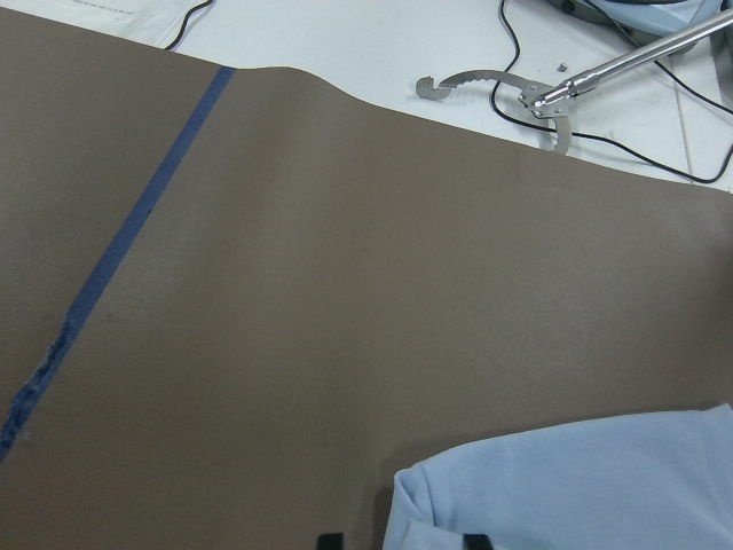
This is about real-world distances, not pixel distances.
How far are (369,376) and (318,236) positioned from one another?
8.3cm

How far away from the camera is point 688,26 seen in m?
0.584

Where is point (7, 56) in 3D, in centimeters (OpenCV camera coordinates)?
(-22.3, -13.8, 32.9)

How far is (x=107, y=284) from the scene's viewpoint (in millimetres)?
256

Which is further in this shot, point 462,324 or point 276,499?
point 462,324

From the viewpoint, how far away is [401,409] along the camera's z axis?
0.800 feet

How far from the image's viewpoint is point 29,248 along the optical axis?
0.261m

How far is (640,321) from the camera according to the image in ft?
0.950

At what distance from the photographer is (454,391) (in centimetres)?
25.2

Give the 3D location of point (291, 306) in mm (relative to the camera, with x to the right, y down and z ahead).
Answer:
(-37, 14, 264)

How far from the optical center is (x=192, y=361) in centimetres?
24.2

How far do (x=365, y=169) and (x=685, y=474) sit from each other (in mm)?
229

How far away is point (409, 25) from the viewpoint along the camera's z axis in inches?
23.20

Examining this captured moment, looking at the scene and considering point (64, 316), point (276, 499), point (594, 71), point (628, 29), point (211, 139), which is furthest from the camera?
point (628, 29)

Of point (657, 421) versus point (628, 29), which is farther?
point (628, 29)

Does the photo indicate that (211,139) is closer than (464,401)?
No

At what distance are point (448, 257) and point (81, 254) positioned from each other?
0.617 ft

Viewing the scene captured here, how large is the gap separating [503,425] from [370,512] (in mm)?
73

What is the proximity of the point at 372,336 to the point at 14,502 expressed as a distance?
0.160m

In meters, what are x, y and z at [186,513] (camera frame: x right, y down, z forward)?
(-0.071, 0.093, 0.209)

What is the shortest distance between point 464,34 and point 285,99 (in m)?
0.337

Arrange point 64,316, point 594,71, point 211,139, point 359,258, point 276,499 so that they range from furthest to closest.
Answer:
point 594,71
point 211,139
point 359,258
point 64,316
point 276,499

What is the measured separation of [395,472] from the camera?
22.9 centimetres
